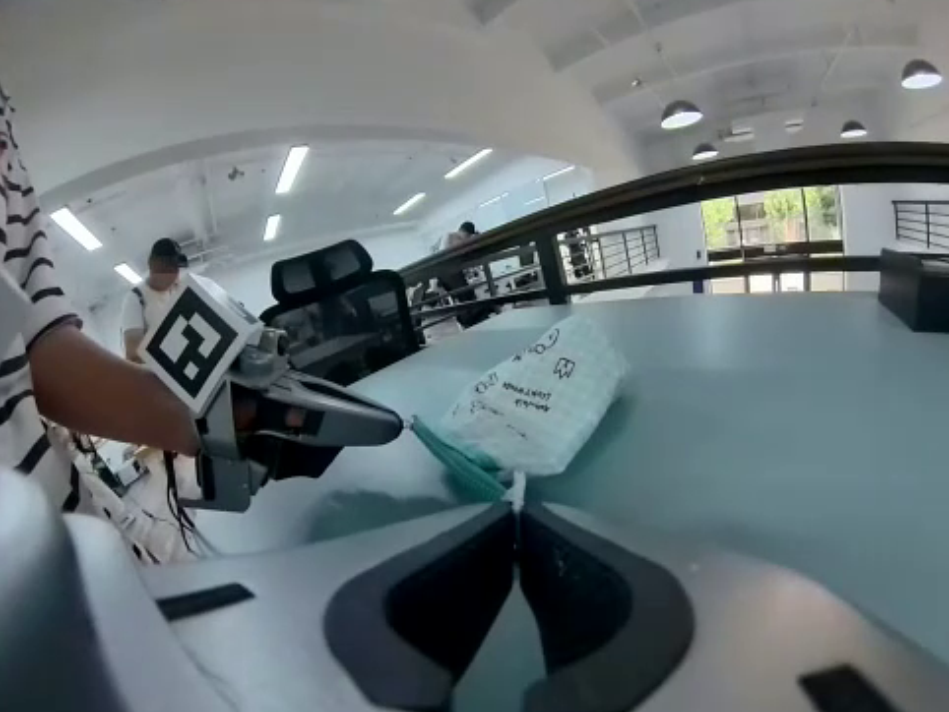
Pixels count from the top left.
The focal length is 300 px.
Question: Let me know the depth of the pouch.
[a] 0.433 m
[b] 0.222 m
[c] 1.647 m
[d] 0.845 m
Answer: b

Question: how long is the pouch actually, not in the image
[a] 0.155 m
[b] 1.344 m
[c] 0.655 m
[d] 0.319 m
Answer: a

